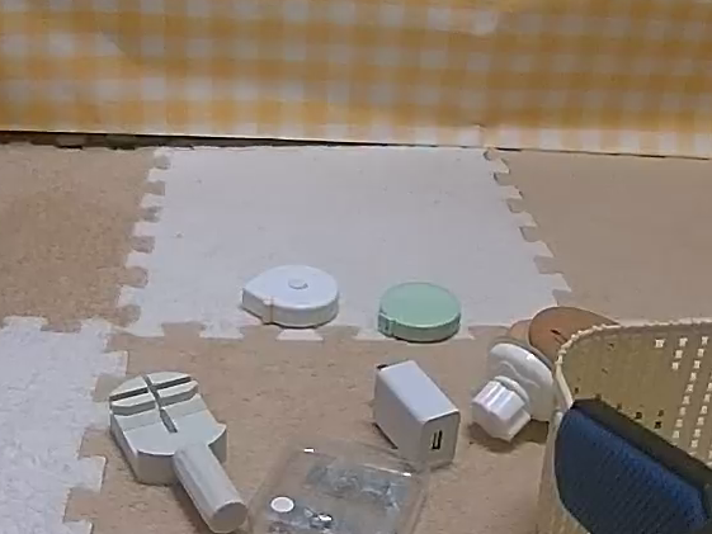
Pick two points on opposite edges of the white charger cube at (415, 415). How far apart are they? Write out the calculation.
Real size ≈ 6.0 cm
Opposite edges: (377, 369), (452, 460)
Size in the image = √((452 - 377)² + (460 - 369)²) = 118 px
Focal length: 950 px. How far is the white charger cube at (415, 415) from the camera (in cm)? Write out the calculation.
Distance from the camera = focal length × real size / size in the image = 950 × 6.0 / 118 = 48.3 cm
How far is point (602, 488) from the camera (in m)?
0.123
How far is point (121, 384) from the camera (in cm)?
51.7
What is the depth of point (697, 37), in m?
0.763
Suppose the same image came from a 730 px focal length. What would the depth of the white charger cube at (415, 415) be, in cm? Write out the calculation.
Distance from the camera = focal length × real size / size in the image = 730 × 6.0 / 118 = 37.1 cm
